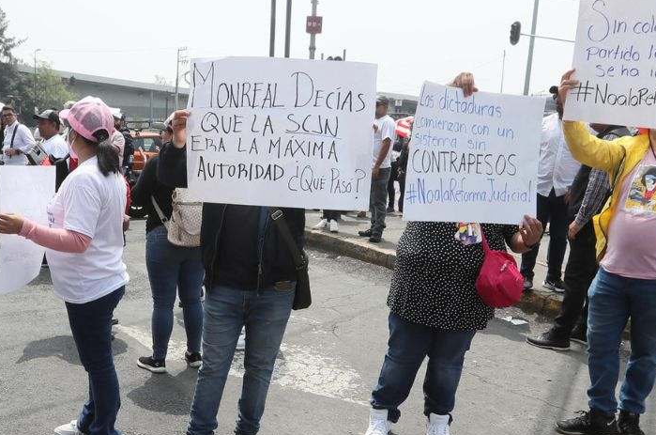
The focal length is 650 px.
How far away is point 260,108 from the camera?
2.96 metres

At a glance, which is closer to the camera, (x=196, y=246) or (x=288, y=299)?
(x=288, y=299)

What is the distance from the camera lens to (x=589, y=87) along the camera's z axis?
3.53 metres

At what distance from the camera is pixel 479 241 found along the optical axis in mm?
3555

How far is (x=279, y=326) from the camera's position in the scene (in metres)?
3.13

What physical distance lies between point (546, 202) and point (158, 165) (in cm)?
452

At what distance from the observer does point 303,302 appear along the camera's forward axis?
10.4 ft

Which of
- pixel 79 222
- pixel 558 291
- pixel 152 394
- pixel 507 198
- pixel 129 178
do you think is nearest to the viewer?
pixel 79 222

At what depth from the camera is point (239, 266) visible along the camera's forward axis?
300cm

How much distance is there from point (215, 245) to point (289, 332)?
8.68 feet

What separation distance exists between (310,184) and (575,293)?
11.4 ft

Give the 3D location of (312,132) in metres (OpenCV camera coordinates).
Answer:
(-0.08, -0.38, 2.99)

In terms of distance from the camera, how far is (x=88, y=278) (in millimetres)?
2938

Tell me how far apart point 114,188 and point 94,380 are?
3.13ft

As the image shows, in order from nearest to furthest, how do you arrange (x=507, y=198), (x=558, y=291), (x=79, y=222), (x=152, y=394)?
(x=79, y=222)
(x=507, y=198)
(x=152, y=394)
(x=558, y=291)

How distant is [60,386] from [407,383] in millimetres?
2226

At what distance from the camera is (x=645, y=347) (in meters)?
3.85

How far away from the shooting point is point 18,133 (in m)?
8.85

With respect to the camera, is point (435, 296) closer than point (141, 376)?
Yes

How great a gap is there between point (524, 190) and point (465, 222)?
0.32m

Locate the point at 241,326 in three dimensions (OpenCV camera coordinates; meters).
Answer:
(-0.43, 0.54, 3.14)

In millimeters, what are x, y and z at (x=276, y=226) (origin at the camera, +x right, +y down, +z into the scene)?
(-248, 46, 3052)

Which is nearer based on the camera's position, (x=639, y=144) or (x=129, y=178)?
(x=639, y=144)
